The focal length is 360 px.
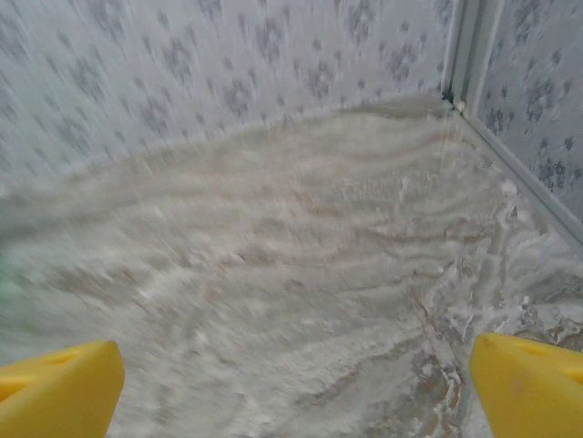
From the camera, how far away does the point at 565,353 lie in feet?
0.250

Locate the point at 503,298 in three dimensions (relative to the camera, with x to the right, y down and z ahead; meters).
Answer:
(0.163, 0.062, 0.274)

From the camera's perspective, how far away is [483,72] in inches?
18.64

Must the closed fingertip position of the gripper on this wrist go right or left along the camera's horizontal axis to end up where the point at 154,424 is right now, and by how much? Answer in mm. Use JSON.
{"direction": "left", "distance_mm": 98}

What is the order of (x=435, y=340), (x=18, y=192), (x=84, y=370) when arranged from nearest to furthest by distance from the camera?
1. (x=84, y=370)
2. (x=435, y=340)
3. (x=18, y=192)

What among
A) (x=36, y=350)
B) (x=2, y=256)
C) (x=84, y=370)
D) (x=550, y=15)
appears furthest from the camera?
(x=2, y=256)

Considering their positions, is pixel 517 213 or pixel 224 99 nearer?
pixel 517 213

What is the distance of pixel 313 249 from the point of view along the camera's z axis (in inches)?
13.12

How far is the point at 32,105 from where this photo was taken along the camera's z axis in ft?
1.479

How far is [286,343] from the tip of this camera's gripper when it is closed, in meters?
0.191

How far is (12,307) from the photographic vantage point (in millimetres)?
338

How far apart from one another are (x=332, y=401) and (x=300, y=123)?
1.152ft

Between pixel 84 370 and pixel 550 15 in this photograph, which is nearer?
pixel 84 370

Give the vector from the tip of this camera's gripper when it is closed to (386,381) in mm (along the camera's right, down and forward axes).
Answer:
(64, 77, 152)

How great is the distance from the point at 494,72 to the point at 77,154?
1.907 ft

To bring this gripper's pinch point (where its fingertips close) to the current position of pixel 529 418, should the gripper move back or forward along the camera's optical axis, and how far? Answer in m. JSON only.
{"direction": "back", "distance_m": 0.021}

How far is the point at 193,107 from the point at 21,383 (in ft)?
1.519

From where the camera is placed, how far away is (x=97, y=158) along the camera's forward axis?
49.8cm

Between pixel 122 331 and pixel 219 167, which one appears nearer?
pixel 122 331

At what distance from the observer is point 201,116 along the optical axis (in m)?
0.497

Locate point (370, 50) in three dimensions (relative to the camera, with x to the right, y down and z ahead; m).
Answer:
(0.103, -0.224, 0.470)

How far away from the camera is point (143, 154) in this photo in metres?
0.487

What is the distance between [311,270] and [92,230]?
0.257m

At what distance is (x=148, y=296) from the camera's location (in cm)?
32.4

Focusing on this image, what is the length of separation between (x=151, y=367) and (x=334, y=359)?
143 millimetres

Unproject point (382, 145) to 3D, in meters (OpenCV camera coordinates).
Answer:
(0.107, -0.088, 0.425)

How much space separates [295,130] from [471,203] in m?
0.236
